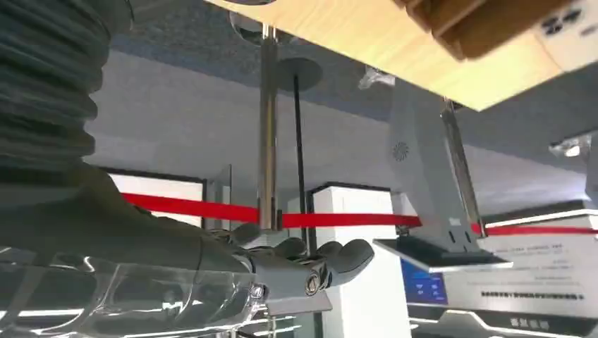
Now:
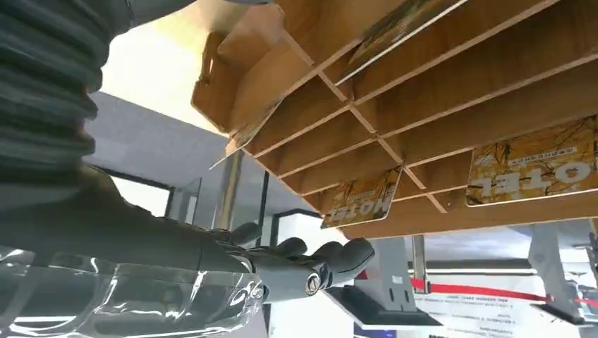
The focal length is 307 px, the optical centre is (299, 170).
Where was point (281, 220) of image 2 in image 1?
[316, 195]
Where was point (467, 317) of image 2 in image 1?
[521, 269]
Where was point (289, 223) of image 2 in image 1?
[326, 197]
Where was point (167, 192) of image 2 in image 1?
[200, 185]
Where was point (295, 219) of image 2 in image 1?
[331, 192]
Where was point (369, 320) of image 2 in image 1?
[434, 263]
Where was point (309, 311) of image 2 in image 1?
[359, 282]
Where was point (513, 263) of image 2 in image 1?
[566, 206]
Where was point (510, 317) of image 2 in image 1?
[566, 262]
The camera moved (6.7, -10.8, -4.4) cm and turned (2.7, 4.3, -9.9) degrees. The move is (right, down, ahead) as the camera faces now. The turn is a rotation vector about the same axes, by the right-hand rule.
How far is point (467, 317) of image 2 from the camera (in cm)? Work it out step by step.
In image 1: (521, 269)
Lens distortion: small
Without the rotation = (521, 269) rotated by (-2.7, -4.3, 9.9) degrees = (471, 314)
Shift in x = 471 − 467 = 4 px, too small to triangulate
Depth by eye ≈ 699.2 cm
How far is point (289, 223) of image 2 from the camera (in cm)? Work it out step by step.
In image 1: (326, 197)
Lens distortion: small
Without the rotation = (326, 197) rotated by (-2.7, -4.3, 9.9) degrees = (297, 214)
Shift in y = 214 − 223 = -9 px, too small to triangulate
Depth by eye ≈ 362.4 cm
